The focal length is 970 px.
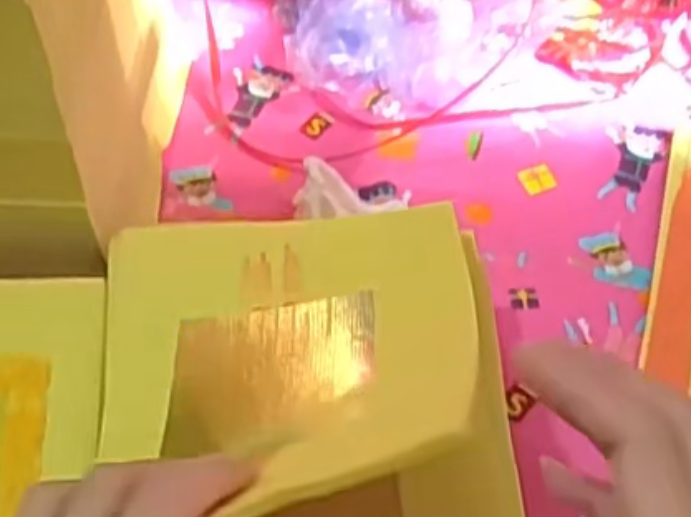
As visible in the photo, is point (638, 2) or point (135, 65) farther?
point (638, 2)

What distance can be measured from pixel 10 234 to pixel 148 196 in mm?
105

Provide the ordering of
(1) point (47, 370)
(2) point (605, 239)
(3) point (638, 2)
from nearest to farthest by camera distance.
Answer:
(1) point (47, 370)
(2) point (605, 239)
(3) point (638, 2)

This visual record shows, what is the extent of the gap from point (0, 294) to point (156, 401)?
100mm

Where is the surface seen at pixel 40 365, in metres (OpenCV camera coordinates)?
(-0.134, 0.047, 0.427)

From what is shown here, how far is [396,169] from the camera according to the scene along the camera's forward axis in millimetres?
604

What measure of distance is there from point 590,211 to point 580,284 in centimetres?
5.8

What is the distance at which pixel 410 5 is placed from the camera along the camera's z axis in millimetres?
629

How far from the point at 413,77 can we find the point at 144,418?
1.044 feet

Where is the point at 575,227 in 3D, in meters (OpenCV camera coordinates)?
(0.140, -0.019, 0.588)

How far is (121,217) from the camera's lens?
51.8 centimetres

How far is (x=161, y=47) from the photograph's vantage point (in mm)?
623

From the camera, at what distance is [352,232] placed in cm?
45.6

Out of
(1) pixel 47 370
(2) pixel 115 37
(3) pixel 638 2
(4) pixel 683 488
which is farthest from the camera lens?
(3) pixel 638 2

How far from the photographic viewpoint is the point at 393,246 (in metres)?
0.444

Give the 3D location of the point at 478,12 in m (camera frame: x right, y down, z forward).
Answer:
(0.087, -0.162, 0.639)

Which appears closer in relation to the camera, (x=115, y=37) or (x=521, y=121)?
(x=115, y=37)

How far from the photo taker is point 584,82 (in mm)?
665

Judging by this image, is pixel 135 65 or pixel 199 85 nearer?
pixel 135 65

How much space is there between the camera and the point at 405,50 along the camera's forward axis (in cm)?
63.1

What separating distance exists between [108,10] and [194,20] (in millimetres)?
167

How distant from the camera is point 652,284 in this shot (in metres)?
0.559

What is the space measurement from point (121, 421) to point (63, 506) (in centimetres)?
12.1
